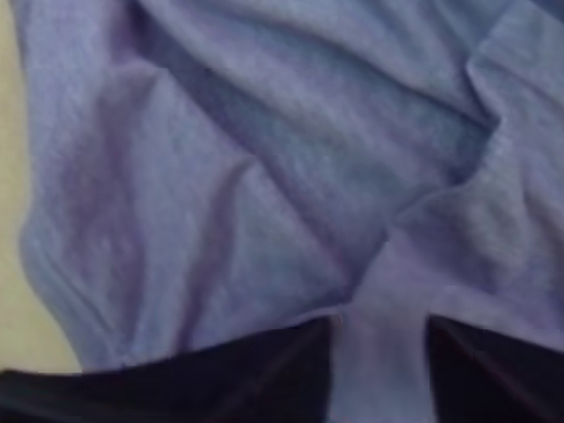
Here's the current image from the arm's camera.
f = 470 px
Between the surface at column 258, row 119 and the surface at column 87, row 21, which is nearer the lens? The surface at column 87, row 21
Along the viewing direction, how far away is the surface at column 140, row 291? ~14.5 centimeters
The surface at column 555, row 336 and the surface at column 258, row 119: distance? ~12.6 centimeters
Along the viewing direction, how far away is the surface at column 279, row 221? ~14.4 centimeters
